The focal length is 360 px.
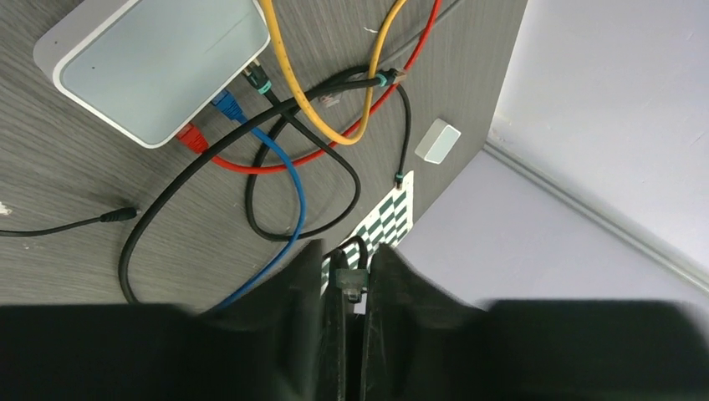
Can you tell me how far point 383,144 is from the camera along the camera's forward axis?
0.499 meters

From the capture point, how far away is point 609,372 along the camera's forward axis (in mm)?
30

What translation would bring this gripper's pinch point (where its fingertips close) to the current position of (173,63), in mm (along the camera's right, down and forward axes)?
(-91, -90, 38)

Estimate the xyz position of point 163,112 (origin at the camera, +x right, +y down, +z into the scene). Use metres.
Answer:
(-0.106, -0.049, 0.200)

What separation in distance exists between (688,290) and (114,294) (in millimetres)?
1098

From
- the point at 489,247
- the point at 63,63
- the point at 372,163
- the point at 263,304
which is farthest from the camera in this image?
the point at 489,247

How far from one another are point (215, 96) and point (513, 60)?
67.1cm

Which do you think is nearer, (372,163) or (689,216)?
(372,163)

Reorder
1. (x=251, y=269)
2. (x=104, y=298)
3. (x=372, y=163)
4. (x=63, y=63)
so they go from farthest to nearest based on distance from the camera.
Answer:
(x=372, y=163) → (x=251, y=269) → (x=104, y=298) → (x=63, y=63)

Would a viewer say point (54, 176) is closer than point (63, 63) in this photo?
No

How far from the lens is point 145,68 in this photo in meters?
0.178

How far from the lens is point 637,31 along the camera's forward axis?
511 mm

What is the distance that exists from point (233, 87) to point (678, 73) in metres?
0.621

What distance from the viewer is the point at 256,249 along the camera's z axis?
1.368ft

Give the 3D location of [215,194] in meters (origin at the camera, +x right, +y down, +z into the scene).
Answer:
(-0.118, -0.006, 0.307)

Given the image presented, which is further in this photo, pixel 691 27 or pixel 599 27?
pixel 599 27

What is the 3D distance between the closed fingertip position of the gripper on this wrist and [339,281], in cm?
2.3

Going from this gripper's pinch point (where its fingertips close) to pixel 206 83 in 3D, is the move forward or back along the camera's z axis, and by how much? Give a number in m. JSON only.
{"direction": "forward", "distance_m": 0.060}

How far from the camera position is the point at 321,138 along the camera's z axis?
14.82 inches

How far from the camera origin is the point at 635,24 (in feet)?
1.663

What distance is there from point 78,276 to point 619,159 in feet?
2.870

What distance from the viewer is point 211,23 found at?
0.189 meters

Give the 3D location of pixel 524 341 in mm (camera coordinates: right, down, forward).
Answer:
(15, 12, 32)

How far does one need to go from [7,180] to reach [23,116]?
3.7cm

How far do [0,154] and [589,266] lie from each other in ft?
3.390

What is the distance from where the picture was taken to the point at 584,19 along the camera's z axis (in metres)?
0.551

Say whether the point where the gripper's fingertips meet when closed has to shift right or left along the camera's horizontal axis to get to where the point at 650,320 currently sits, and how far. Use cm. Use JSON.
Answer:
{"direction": "right", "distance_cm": 3.1}
